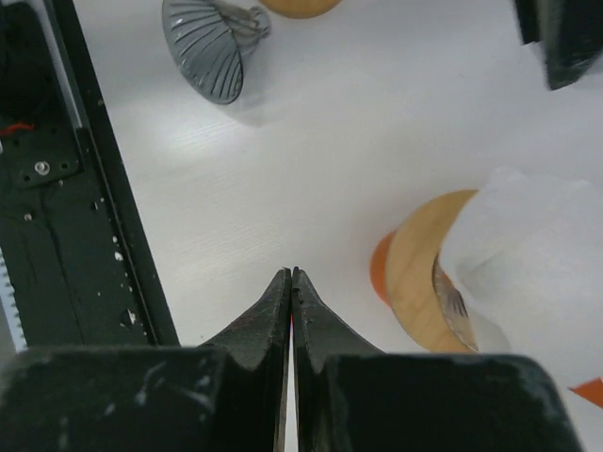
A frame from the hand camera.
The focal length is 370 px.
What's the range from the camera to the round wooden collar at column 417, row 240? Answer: Approx. 25.1 cm.
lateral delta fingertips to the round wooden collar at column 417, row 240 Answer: Right by 8.3 cm.
